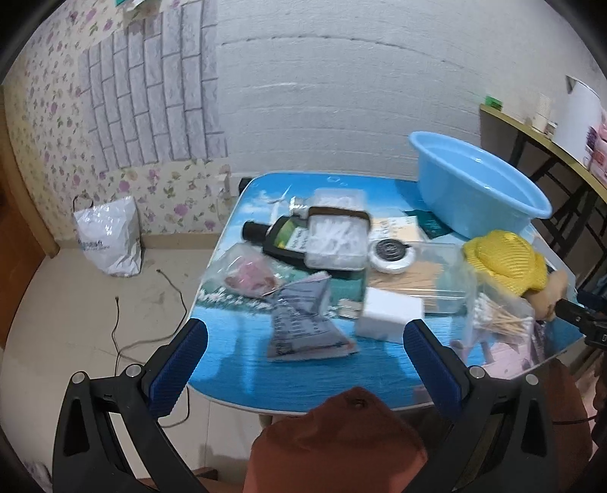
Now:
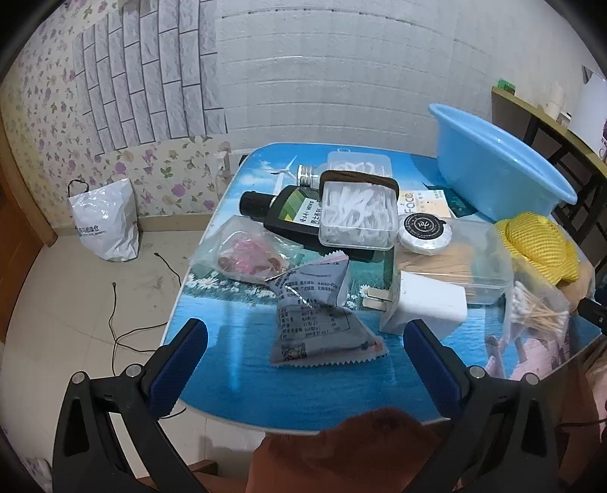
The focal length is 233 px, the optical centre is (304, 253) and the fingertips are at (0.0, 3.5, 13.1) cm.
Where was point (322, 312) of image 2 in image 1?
[306, 318]
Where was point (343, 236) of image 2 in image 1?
[324, 260]
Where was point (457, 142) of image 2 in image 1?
[433, 170]
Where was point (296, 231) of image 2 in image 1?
[287, 255]
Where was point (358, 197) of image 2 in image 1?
[337, 227]
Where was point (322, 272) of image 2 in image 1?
[306, 288]
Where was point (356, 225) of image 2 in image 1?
[334, 251]
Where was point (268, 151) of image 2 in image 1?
[265, 181]
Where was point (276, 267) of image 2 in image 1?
[271, 284]
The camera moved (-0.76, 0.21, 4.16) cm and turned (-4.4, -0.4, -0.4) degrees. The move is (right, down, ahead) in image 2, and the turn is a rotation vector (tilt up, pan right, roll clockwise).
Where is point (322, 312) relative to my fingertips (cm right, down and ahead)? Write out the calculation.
Match in image 1: (306, 318)
Lens distortion: small
With the camera's turn undone = (306, 318) rotated by (4.4, 0.4, 0.4) degrees = (307, 299)
Shift in x = 307 - 322 = -15 px
Pixels from centre = 307 - 304 = 3 px
Depth = (focal length * move right - pixels from centre * move ahead) / shift = (233 * (-0.76) - 3 * 4.16) / (-15) = (-177.08 - 12.48) / (-15) = -189.56 / (-15) = 12.6 cm
Right of the camera = (x - centre x) * depth / focal length = (322 - 304) * 12.6 / 233 = 1.0 cm
Down from the camera = (y - centre y) * depth / focal length = (312 - 253) * 12.6 / 233 = 3.2 cm
From the fingertips = (right, down, depth) - fingertips = (1.0, 3.2, 12.6) - (0.0, 3.5, 13.1) = (1.0, -0.3, -0.5) cm
If I closed now, would that point be between the fingertips? yes
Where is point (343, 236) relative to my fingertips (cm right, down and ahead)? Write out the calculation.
Match in image 1: (324, 260)
Lens distortion: small
With the camera's turn undone = (324, 260) rotated by (4.4, 0.4, 0.4) degrees = (326, 242)
Shift in x = 326 - 343 = -17 px
Pixels from centre = 326 - 304 = 22 px
Depth = (focal length * move right - pixels from centre * move ahead) / shift = (233 * (-0.76) - 22 * 4.16) / (-17) = (-177.08 - 91.52) / (-17) = -268.6 / (-17) = 15.8 cm
Right of the camera = (x - centre x) * depth / focal length = (343 - 304) * 15.8 / 233 = 2.6 cm
Down from the camera = (y - centre y) * depth / focal length = (236 - 253) * 15.8 / 233 = -1.2 cm
From the fingertips = (right, down, depth) - fingertips = (2.6, -1.2, 15.8) - (0.0, 3.5, 13.1) = (2.6, -4.7, 2.7) cm
If I closed now, would that point be between the fingertips? no
